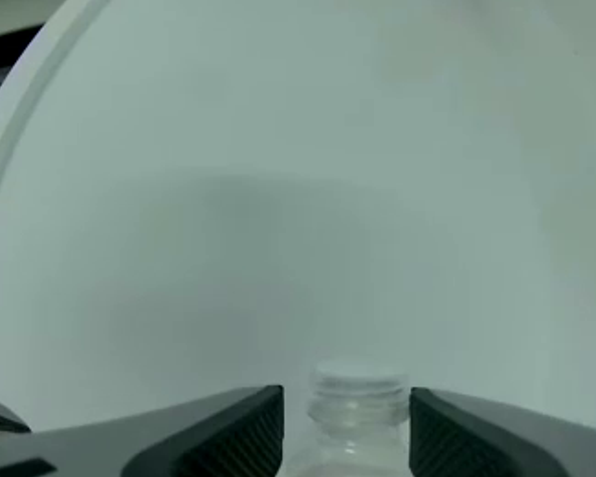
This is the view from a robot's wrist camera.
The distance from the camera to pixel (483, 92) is 0.448 meters.
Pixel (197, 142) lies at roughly 0.366 meters from the camera.
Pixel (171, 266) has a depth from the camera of 0.318 meters.
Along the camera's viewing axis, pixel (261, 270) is 0.325 meters out.
